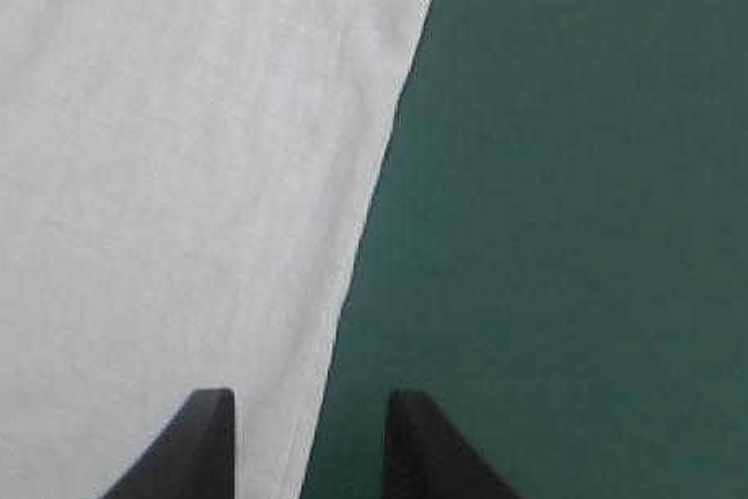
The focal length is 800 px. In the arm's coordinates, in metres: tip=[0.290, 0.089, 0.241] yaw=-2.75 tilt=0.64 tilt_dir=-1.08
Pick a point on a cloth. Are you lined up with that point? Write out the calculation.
Cloth: at (85, 114)
Where the gripper would land if it went straight down: (332, 456)
Offset right in the picture ≈ -0.094 m
Offset up in the picture ≈ 0.123 m
Picture right, in the arm's axes = (cos(yaw), sin(yaw)) = (cos(-2.75), sin(-2.75)) = (-0.924, -0.382)
Picture up, in the arm's axes = (-sin(yaw), cos(yaw)) = (0.382, -0.924)
Move = offset right · picture right + offset up · picture up = -0.094 · (-0.924, -0.382) + 0.123 · (0.382, -0.924) = (0.134, -0.078) m
Goal = tip + move = (0.290, 0.089) + (0.134, -0.078) = (0.424, 0.011) m
Distance to move = √(0.134² + (-0.078)²) = 0.155 m
Lined up (within 0.02 m)? 0.155 ≥ 0.02, so no
